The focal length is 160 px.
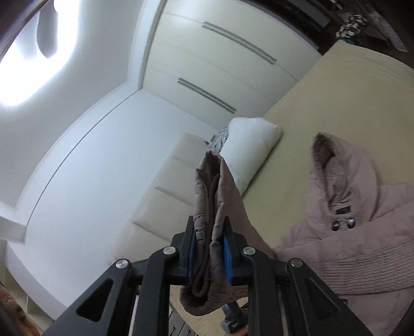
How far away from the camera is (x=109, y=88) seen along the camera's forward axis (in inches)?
78.34

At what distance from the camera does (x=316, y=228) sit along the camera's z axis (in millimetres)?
357

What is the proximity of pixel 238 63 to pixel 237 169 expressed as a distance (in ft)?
5.181

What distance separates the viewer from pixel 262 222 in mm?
666

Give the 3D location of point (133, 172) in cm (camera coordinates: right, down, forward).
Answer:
(-85.6, -9.6, 175.6)

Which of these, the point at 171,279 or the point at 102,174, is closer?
the point at 171,279

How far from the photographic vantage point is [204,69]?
1780 millimetres

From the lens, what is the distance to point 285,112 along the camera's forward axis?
38.18 inches

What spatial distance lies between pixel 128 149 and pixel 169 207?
0.957m

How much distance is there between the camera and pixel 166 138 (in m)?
2.119

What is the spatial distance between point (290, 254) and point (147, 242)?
134.5 centimetres

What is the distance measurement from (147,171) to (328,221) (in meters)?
1.837

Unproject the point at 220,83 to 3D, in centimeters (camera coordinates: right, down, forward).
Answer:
(20.6, -135.4, 189.8)

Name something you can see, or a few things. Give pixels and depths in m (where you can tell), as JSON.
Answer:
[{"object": "beige bed", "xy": [336, 90]}, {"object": "padded headboard", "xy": [165, 194], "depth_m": 1.627}, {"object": "mauve quilted hooded coat", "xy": [362, 232]}, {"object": "pillow", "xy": [251, 149], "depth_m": 0.891}]

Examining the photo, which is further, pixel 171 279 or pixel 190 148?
pixel 190 148

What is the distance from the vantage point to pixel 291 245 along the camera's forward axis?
1.393 feet

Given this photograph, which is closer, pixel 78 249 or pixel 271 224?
pixel 271 224

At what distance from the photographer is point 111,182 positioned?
161.3 centimetres
